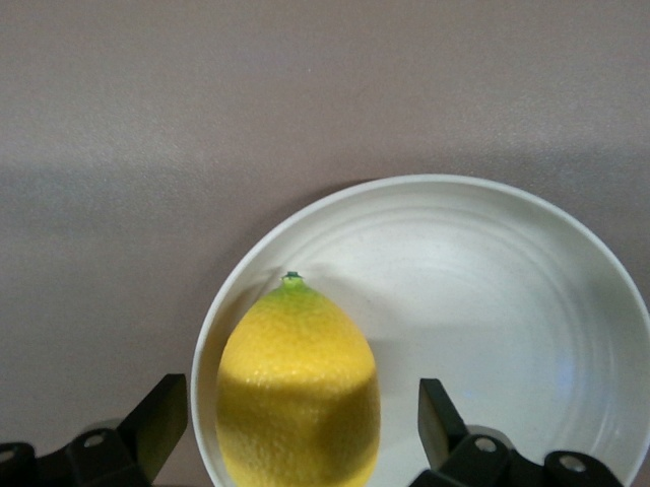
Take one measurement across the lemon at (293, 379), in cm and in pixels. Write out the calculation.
True size ~ 5.9 cm
Edge pixels: (216, 379), (377, 379)
Size in the image = 377 - 216 = 161 px
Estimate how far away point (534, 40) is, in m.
0.162
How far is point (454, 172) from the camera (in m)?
0.173
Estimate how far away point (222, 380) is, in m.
0.140
